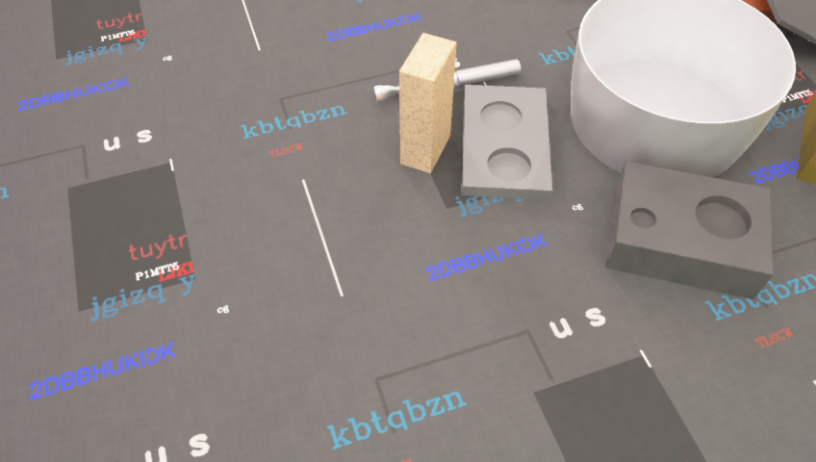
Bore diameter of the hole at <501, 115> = 0.030 meters
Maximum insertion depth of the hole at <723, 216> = 0.008 meters
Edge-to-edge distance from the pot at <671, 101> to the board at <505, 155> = 0.017 meters
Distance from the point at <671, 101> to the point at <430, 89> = 0.207 meters
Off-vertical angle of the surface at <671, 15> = 4 deg
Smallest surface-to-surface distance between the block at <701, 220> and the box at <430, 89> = 0.120 meters
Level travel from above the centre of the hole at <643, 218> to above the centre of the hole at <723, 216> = 0.049 meters
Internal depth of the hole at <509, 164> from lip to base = 0.006 meters
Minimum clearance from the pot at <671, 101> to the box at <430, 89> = 0.083 meters
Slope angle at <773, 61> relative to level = 87 deg
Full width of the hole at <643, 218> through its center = 0.016 meters
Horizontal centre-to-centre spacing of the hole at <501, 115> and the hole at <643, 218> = 0.129 meters
